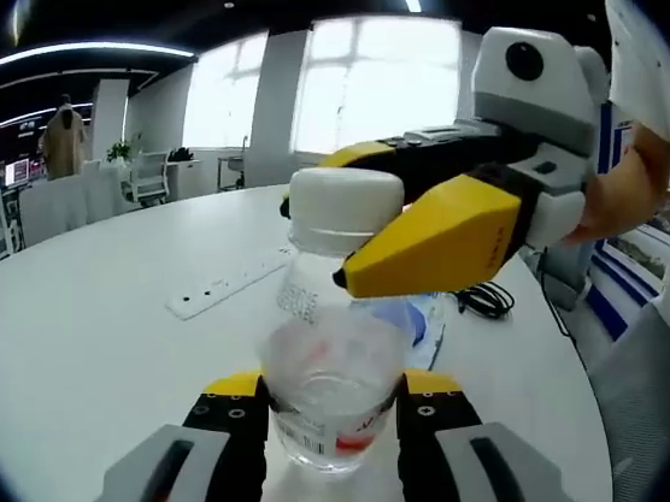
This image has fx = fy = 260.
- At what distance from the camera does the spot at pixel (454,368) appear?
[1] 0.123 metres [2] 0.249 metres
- [2] 0.249 metres
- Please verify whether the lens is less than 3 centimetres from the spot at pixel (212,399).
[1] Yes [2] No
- [2] No
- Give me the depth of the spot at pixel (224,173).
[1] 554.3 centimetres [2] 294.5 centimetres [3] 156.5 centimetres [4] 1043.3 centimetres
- [2] 294.5 centimetres
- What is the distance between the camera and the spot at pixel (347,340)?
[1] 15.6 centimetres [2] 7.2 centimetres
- [2] 7.2 centimetres
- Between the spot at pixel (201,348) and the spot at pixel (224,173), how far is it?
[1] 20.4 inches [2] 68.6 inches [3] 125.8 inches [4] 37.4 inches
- [3] 125.8 inches
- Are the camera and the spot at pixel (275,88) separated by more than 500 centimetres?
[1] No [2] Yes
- [1] No
